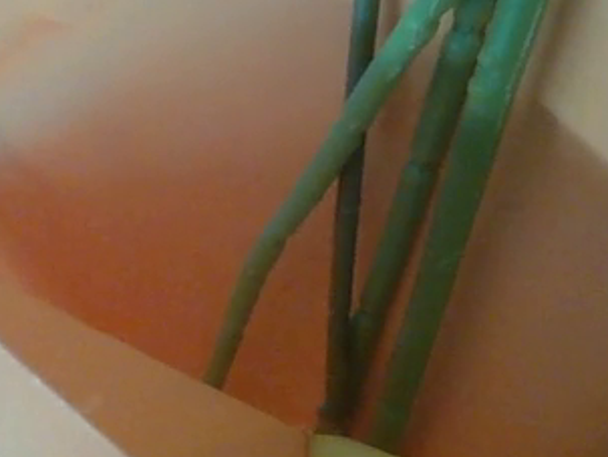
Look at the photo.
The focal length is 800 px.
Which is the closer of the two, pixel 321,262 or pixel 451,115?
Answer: pixel 451,115
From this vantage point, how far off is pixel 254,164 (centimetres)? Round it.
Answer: approx. 15 cm
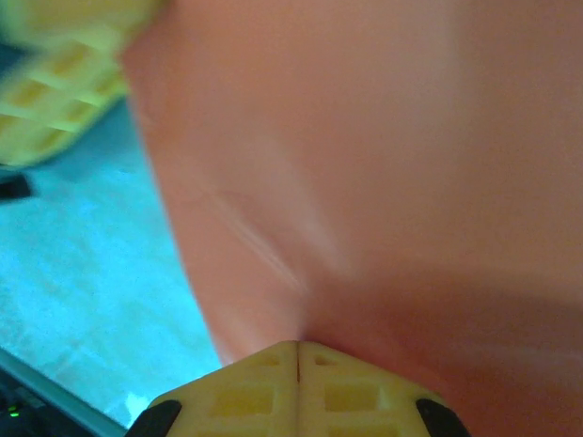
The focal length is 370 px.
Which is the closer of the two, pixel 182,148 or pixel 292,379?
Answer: pixel 292,379
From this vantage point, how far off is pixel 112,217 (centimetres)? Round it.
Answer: approx. 15 cm
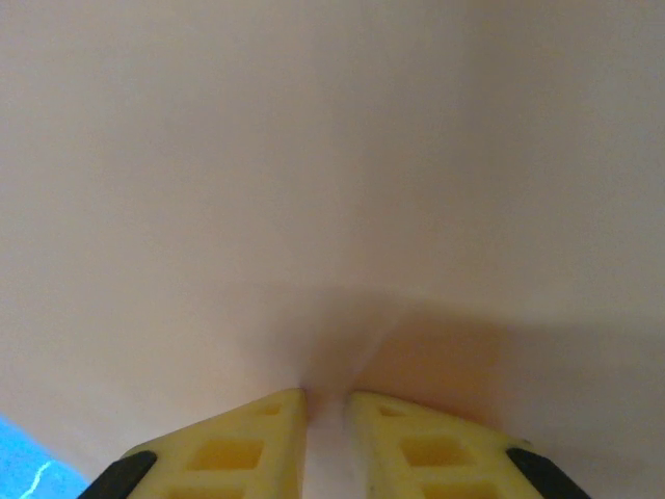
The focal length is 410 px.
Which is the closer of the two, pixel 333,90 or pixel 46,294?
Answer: pixel 333,90
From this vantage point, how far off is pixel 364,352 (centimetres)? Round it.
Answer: approx. 8 cm
